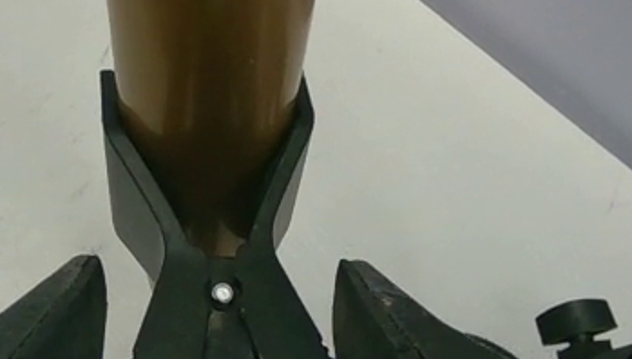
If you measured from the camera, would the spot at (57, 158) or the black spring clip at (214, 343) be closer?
the black spring clip at (214, 343)

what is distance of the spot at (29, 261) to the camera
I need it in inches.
approx. 16.6in

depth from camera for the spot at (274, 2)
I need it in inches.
approx. 4.3in

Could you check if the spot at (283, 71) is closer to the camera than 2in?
no

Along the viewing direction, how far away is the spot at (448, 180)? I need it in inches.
approx. 19.6in

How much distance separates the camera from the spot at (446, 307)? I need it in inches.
approx. 18.1in

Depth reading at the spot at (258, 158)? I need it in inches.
approx. 5.3in

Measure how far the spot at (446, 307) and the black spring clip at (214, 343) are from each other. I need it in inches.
approx. 14.0in

